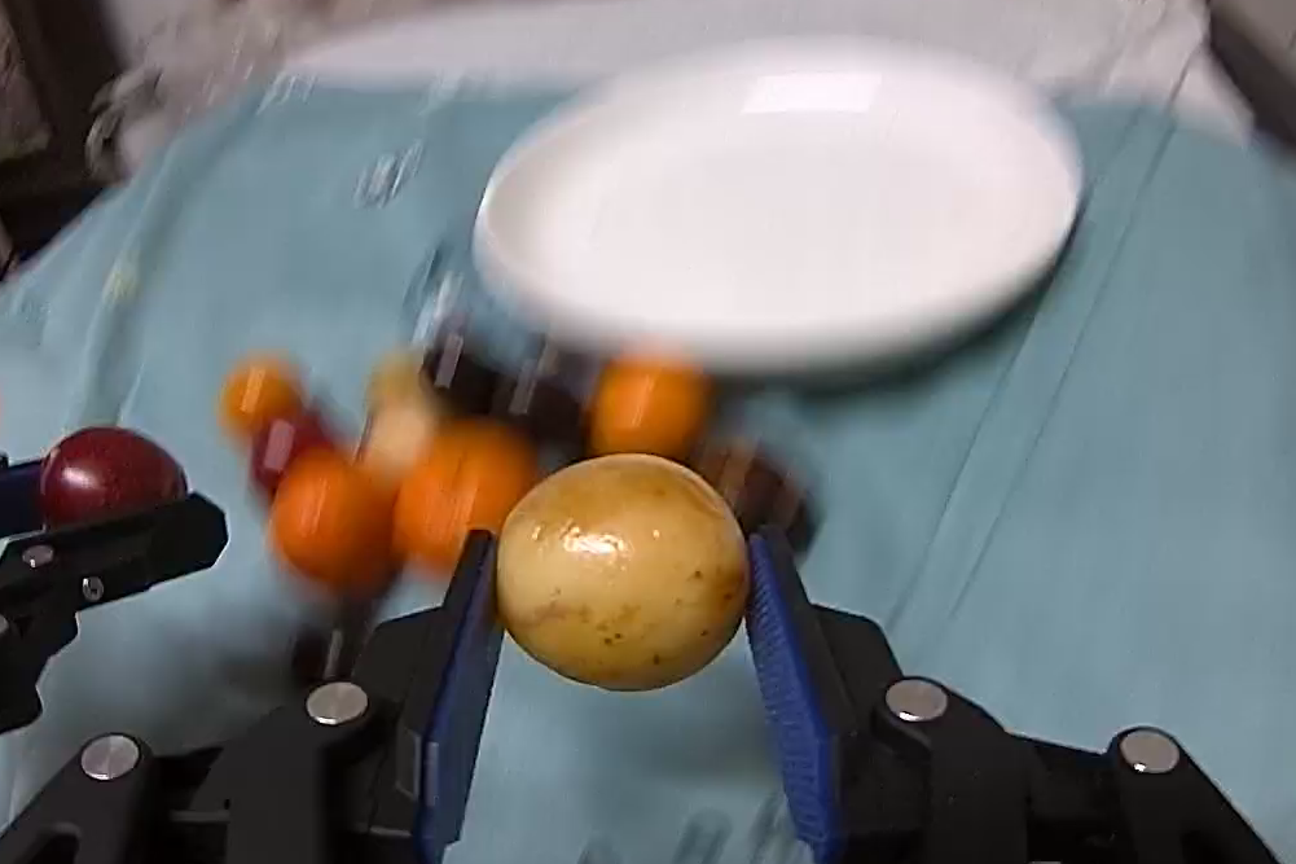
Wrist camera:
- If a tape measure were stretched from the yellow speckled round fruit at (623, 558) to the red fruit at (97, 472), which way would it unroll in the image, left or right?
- left
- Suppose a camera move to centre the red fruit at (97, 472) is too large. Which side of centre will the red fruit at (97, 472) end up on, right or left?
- right
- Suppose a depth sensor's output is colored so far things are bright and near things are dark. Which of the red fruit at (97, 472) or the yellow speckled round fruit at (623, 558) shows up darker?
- the yellow speckled round fruit
